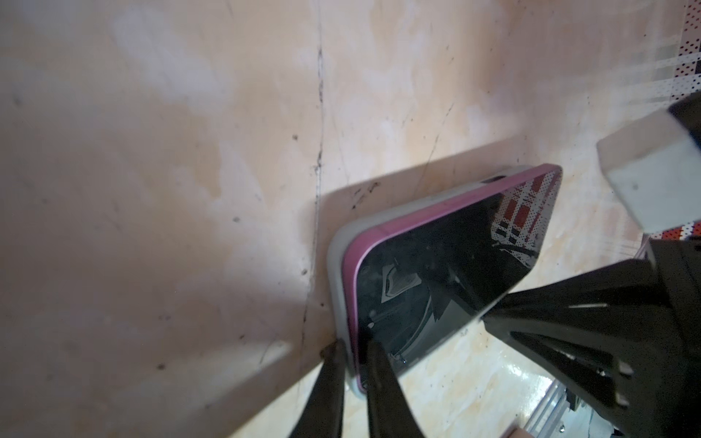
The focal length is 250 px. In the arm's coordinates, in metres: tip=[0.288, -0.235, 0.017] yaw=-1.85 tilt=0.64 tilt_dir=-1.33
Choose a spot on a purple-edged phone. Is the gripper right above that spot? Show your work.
Purple-edged phone: at (424, 262)
Where the gripper would land: (353, 359)
Gap right in the image ≈ 0.028 m
Gap up in the image ≈ 0.033 m
Image right, in the arm's axes = (cos(yaw), sin(yaw)) = (cos(-1.85), sin(-1.85)) = (-0.276, -0.961)
Image up, in the arm's axes = (-sin(yaw), cos(yaw)) = (0.961, -0.276)
Move = gap right · image right + gap up · image up = 0.028 · (-0.276, -0.961) + 0.033 · (0.961, -0.276) = (0.024, -0.036) m
Goal = tip + move = (0.288, -0.235) + (0.024, -0.036) = (0.312, -0.271) m
Distance to move = √(0.024² + (-0.036)²) = 0.043 m
Lined up (within 0.02 m)? 0.043 ≥ 0.02, so no
